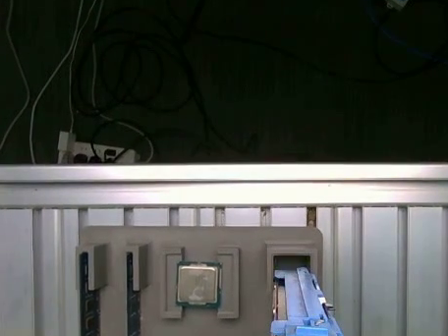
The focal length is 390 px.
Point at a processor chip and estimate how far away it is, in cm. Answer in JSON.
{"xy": [196, 277], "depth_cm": 31.8}
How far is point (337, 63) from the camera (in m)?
1.161
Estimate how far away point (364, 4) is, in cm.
115.5
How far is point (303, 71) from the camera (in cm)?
115.9
